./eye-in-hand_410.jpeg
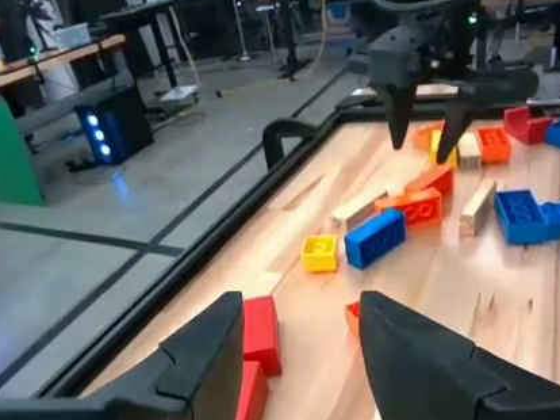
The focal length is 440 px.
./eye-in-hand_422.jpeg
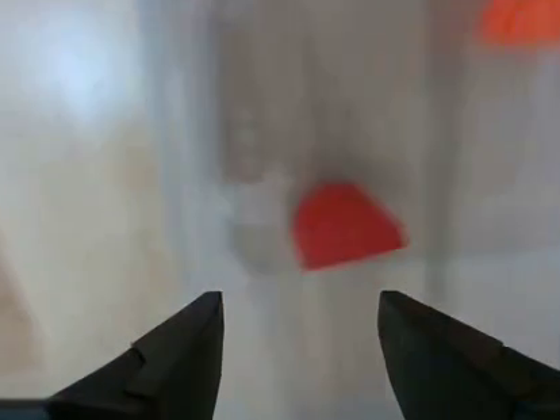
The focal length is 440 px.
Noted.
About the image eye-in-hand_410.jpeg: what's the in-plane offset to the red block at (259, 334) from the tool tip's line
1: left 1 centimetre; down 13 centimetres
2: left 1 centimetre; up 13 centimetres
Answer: 1
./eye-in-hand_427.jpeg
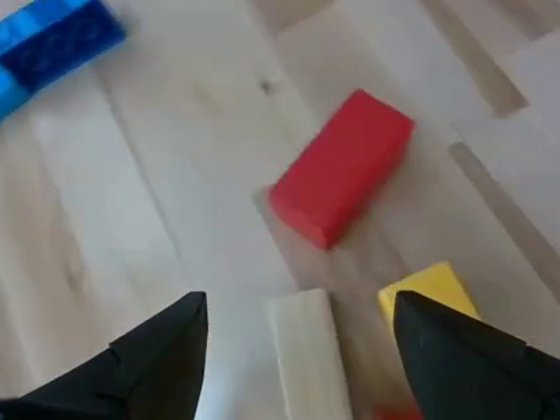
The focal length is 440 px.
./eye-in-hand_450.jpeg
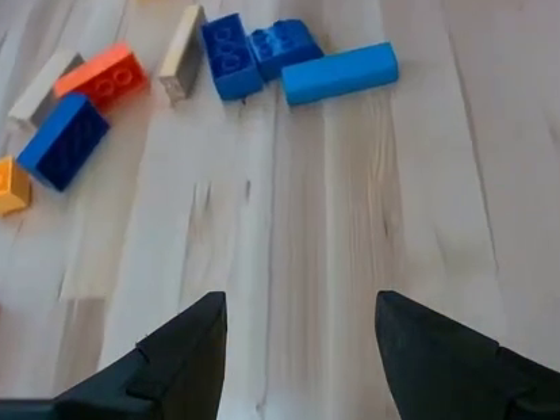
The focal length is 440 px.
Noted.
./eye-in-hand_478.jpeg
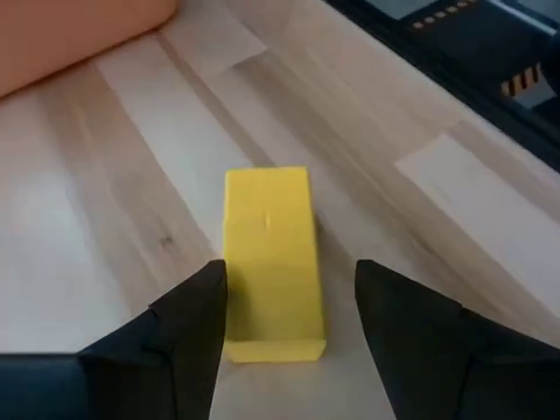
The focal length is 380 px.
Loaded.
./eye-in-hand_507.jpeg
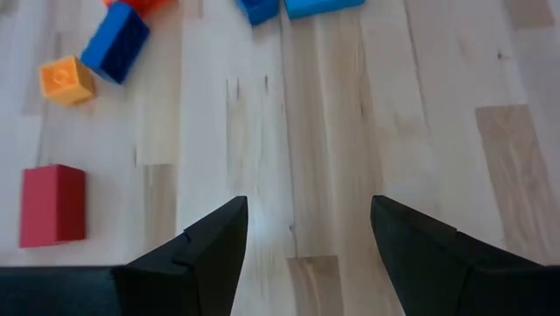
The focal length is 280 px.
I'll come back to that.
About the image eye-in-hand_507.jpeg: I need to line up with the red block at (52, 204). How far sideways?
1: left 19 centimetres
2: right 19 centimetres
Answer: 1
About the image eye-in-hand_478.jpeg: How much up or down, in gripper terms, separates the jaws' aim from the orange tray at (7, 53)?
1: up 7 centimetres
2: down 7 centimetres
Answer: 1
